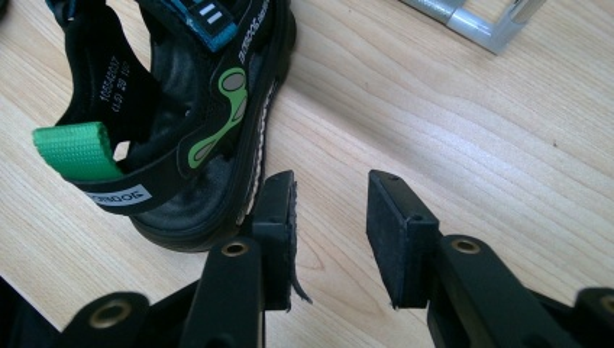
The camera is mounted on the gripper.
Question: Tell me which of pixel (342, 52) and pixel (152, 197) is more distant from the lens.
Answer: pixel (342, 52)

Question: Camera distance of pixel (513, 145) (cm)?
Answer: approximately 17.6 cm

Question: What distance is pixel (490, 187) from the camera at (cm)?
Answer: approximately 17.4 cm

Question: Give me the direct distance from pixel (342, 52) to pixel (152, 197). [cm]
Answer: approximately 13.9 cm

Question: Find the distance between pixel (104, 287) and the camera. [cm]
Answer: approximately 18.3 cm

